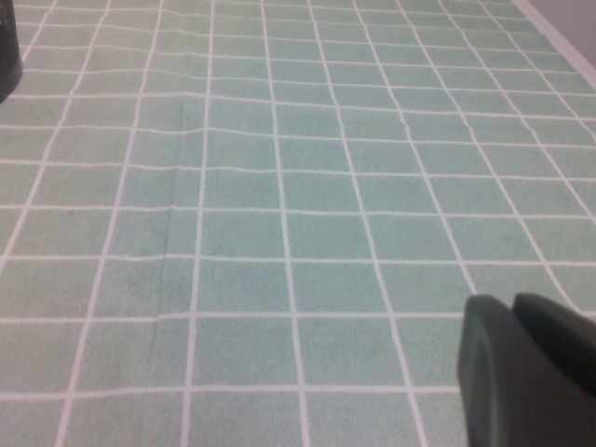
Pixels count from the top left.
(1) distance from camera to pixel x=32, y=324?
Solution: Around 11 in
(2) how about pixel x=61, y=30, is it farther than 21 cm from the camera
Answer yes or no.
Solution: Yes
